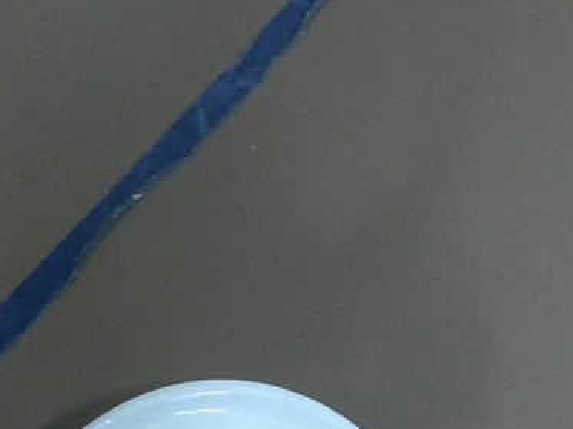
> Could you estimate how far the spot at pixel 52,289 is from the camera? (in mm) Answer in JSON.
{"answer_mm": 186}
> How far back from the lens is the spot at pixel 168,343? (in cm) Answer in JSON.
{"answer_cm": 18.6}
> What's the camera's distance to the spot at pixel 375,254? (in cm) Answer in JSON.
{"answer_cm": 19.5}
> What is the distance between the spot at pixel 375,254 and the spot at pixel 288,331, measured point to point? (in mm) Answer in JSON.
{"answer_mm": 32}
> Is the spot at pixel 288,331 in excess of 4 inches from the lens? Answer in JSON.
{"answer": true}
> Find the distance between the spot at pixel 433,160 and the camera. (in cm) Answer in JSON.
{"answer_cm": 20.2}
